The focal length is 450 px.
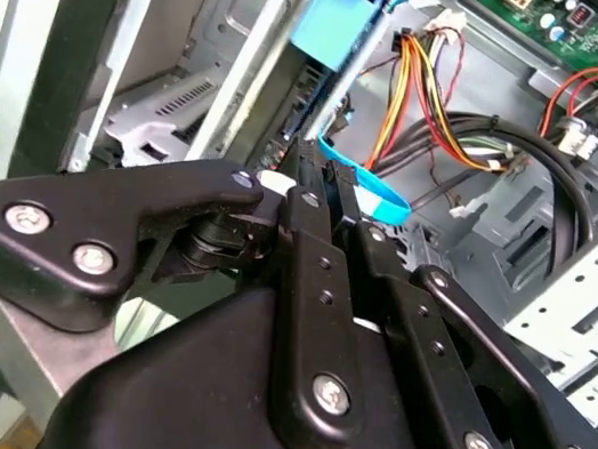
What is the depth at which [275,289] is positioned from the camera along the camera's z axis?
0.290 feet

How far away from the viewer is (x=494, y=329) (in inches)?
4.37

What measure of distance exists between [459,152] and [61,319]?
0.753ft

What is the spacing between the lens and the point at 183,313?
0.689 ft

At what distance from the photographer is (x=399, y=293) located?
0.10 m

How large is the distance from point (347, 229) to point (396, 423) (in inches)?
2.58

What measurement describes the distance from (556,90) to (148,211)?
0.973ft

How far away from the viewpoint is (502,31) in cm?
28.5

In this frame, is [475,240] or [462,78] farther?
[475,240]

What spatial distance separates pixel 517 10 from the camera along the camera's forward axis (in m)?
0.27

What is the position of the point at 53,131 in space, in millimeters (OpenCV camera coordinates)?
(-98, -37, 174)

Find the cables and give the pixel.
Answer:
[431,86]

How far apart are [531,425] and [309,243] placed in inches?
2.19

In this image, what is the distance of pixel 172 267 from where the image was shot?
0.10 m

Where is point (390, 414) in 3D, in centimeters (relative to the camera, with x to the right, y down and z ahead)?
(1.5, 3.1, 7.6)

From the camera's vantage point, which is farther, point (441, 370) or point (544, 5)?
point (544, 5)

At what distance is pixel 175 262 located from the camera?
0.345 feet

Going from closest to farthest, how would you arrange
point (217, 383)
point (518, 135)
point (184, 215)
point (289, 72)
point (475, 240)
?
point (217, 383)
point (184, 215)
point (289, 72)
point (518, 135)
point (475, 240)
